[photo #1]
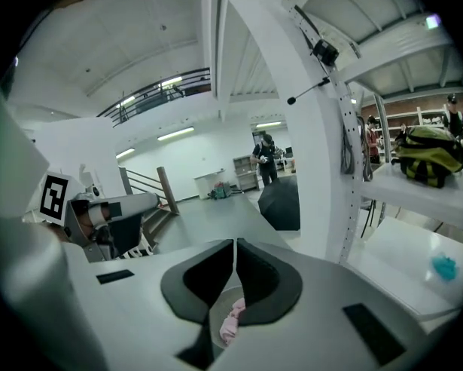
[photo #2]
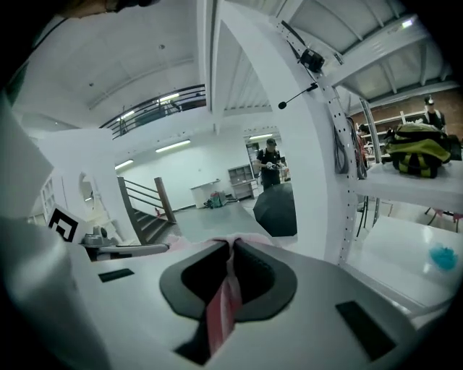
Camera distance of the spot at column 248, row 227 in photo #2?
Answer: Roughly 1.67m from the viewpoint.
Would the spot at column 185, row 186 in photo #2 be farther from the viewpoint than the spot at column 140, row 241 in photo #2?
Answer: Yes
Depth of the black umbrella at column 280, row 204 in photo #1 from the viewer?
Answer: Maybe 1.60m.
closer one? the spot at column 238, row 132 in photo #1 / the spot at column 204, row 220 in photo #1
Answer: It looks like the spot at column 204, row 220 in photo #1 is nearer.
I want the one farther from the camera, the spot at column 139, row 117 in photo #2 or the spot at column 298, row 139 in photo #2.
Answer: The spot at column 139, row 117 in photo #2, by depth.
